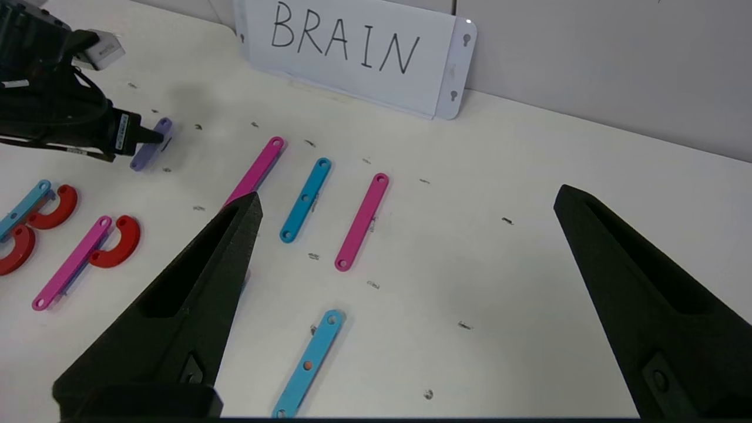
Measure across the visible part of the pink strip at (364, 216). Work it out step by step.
Physical span ≈ 12.9 cm
Opposite edges: (340, 270), (384, 174)
Span in pixels = √((384 - 340)² + (270 - 174)²) = 106 px
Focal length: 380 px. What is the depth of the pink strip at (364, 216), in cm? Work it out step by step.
Depth = focal length × physical span / span in pixels = 380 × 12.9 / 106 = 46.2 cm
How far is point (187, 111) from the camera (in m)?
0.56
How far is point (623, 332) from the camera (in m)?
0.10
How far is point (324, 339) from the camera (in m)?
0.39
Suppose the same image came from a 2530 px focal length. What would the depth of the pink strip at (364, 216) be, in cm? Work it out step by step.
Depth = focal length × physical span / span in pixels = 2530 × 12.9 / 106 = 307.9 cm
